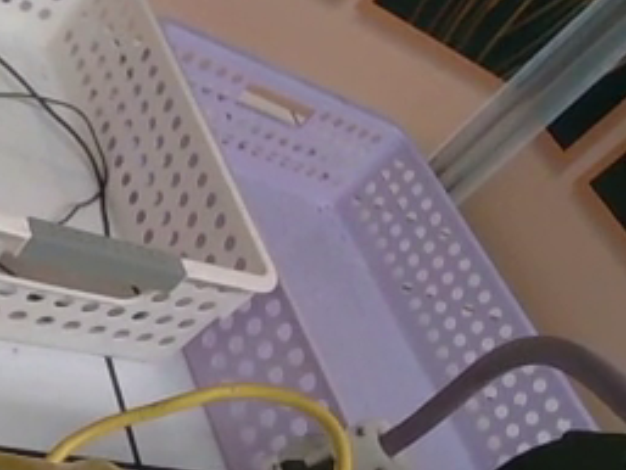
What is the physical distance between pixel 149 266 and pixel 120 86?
0.690 feet

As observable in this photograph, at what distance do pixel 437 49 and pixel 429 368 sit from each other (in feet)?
1.134

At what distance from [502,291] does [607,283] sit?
0.279 metres

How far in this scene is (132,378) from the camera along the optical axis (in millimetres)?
473

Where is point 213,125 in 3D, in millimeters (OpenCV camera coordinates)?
(-70, -75, 667)

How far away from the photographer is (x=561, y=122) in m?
0.993

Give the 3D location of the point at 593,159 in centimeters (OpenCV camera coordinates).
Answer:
(25.5, -6.8, 96.3)

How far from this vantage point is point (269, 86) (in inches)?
26.22

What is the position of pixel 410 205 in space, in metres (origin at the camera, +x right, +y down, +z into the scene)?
(0.069, -0.021, 0.742)

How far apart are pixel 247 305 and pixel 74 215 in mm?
118

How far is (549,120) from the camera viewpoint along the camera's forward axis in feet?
3.269

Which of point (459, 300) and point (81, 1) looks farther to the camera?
point (459, 300)

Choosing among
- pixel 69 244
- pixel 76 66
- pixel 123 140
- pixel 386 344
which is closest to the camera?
pixel 69 244

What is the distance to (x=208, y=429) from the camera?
0.486 metres

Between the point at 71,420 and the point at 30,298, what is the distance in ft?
0.205

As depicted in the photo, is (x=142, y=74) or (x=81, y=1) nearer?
(x=142, y=74)

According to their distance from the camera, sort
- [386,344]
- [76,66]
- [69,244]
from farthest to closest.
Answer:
[386,344] > [76,66] > [69,244]

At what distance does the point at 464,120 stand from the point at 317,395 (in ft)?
2.039

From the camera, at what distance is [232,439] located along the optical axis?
0.475 meters

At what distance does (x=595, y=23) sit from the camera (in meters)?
0.961

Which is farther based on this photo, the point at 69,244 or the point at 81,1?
the point at 81,1

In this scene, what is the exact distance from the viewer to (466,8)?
0.897 metres

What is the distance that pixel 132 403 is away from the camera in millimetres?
459
